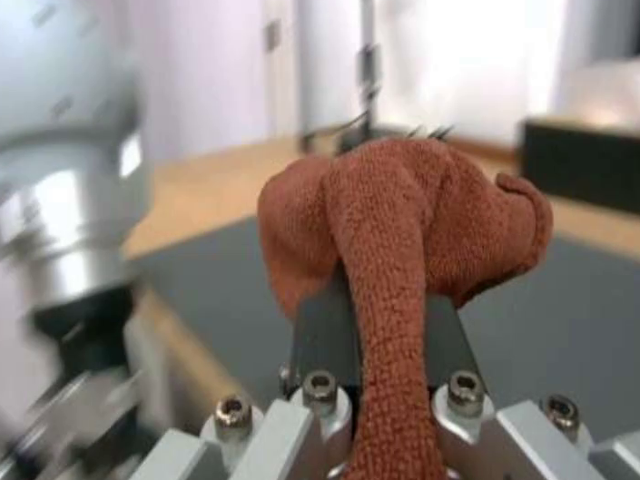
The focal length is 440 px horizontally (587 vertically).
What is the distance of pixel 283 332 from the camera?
39.9cm

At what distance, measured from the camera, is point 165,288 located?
0.484m

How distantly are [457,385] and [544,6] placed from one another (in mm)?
819

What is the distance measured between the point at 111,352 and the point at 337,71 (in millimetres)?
966

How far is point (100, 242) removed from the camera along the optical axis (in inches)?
11.33

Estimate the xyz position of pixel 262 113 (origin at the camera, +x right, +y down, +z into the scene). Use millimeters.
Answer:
(-143, -237, 1121)

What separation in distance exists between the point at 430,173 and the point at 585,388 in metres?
0.255

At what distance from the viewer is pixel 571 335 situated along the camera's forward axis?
0.373m

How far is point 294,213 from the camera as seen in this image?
15.3 cm

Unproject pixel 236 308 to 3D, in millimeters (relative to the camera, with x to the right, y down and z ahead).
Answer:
(-84, 51, 441)

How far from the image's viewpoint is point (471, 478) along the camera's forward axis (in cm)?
8.6

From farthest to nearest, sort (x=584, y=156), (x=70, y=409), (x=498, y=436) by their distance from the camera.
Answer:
(x=584, y=156) > (x=70, y=409) > (x=498, y=436)

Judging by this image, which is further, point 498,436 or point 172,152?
point 172,152

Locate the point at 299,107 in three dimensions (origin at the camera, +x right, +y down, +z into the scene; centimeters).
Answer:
(-6.0, -28.5, 128.2)

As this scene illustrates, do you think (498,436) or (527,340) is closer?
(498,436)

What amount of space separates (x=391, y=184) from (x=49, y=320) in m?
0.237

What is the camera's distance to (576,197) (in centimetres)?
67.5

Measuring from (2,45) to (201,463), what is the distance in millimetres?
271

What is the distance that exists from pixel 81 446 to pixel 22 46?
0.597 ft

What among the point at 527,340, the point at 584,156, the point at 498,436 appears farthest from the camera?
the point at 584,156

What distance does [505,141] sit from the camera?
2.687 feet

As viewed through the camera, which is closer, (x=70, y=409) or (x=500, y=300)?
(x=70, y=409)

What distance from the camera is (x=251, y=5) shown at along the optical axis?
1088 millimetres
